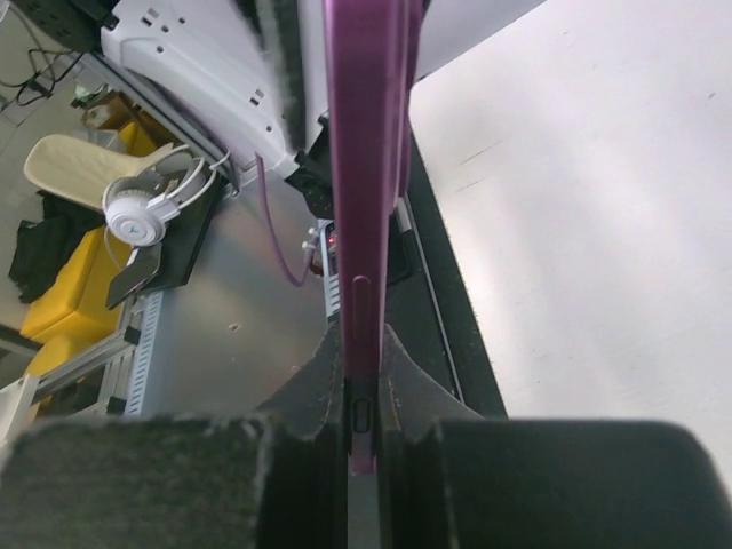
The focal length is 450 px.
farther-by the spot at (x=79, y=169) vs the spot at (x=275, y=140) (cm) = 149.0
depth reading for the spot at (x=325, y=140) (cm) = 43.0
greater camera distance (the spot at (x=49, y=316), the spot at (x=541, y=379)) = spot at (x=49, y=316)
range to the spot at (x=137, y=66) (cm) = 38.4
Euclidean the spot at (x=79, y=169)–the spot at (x=49, y=316) (cm) = 67.9
the spot at (x=490, y=291) camera range (cm) = 43.2
